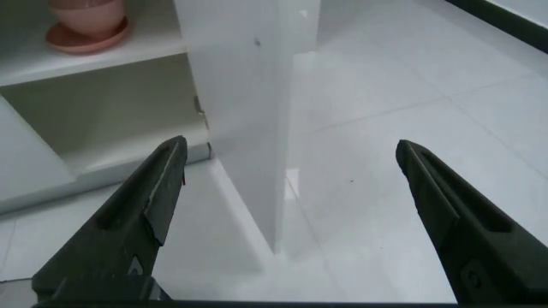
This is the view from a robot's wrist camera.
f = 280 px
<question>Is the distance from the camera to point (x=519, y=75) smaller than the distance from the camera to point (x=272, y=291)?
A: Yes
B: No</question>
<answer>B</answer>
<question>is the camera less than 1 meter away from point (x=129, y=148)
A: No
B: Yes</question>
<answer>B</answer>
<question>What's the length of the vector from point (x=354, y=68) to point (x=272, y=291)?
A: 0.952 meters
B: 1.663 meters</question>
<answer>A</answer>
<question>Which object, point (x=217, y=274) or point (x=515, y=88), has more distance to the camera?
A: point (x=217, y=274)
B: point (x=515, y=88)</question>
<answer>B</answer>
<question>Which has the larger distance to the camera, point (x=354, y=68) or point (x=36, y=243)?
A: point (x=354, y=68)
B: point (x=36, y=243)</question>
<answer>A</answer>
